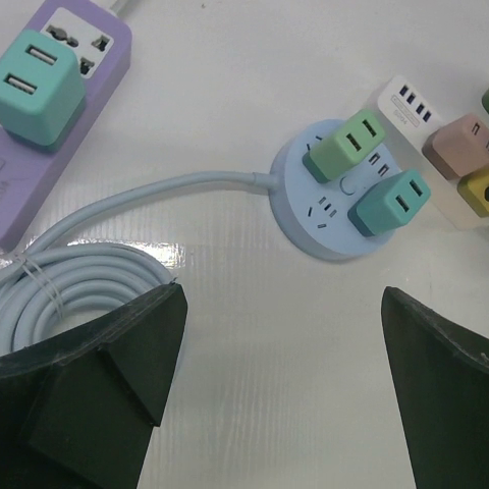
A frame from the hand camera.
Would a 4 cm advance of the TCP along its approach vector fall short of the teal plug located at (36,91)? (Y/N)
Y

Measure the sideways offset of the light green plug located at (345,148) from the jaws.
It comes to 3.5 cm right.

distance left right from fingers to the teal plug located at (36,91)?
Maybe 11.4 cm left.

